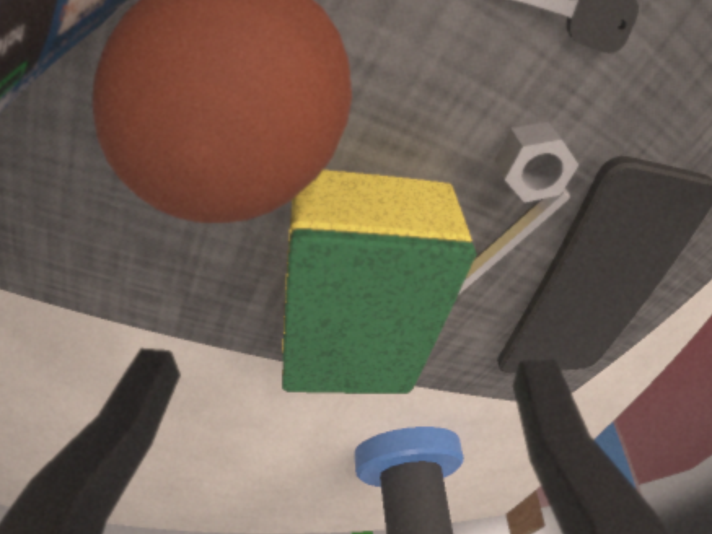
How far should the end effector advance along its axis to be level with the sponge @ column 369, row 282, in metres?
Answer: 0.056 m.
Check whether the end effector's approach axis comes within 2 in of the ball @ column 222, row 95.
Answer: no
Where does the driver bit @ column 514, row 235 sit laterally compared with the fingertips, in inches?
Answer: From here, 2.5 in to the right.
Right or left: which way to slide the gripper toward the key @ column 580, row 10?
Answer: The answer is right.
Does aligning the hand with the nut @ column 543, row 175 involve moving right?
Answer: yes
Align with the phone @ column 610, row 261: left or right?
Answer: The answer is right.
